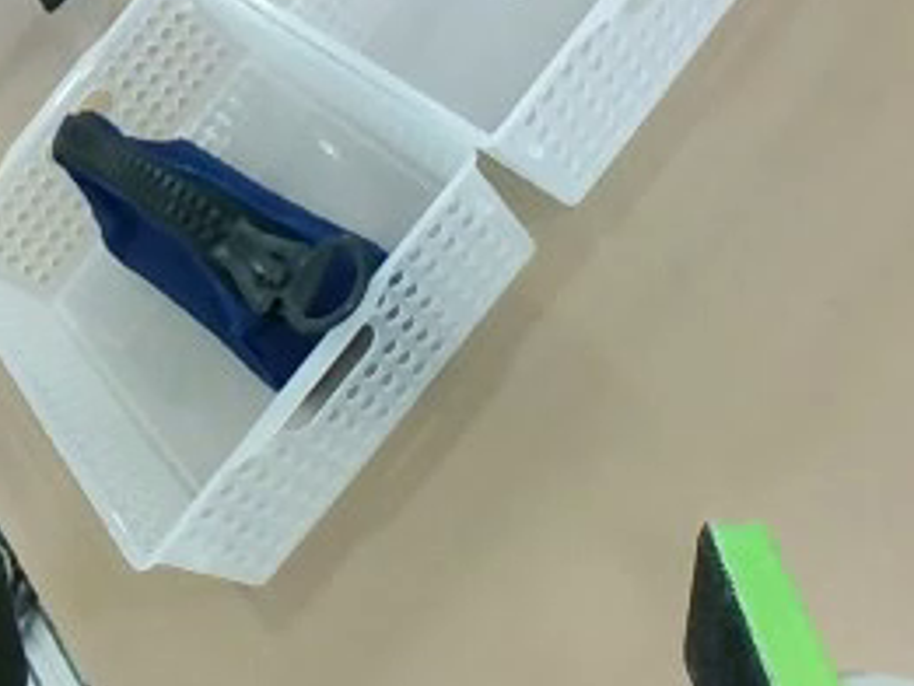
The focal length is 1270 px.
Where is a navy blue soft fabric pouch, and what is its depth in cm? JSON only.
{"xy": [187, 218], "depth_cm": 60.4}
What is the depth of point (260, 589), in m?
0.537
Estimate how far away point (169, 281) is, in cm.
63.8
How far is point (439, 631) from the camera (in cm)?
47.5
